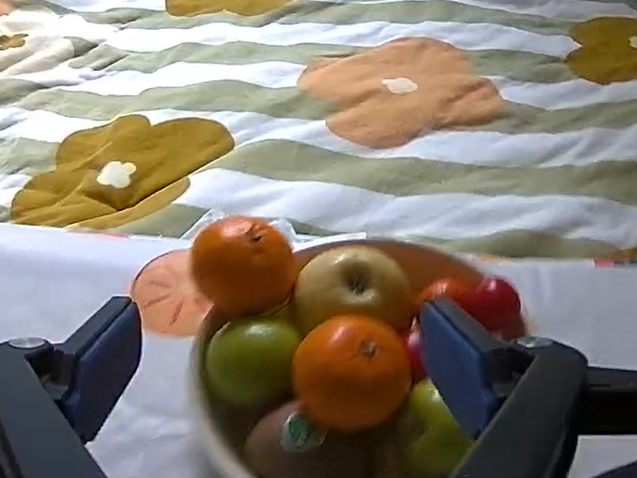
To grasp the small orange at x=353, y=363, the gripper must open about 5.8 centimetres.
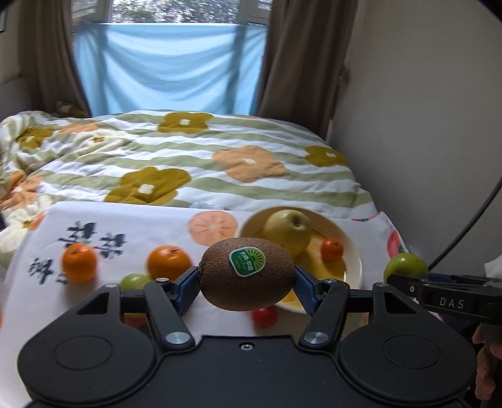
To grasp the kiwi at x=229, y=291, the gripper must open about 5.5 centimetres.
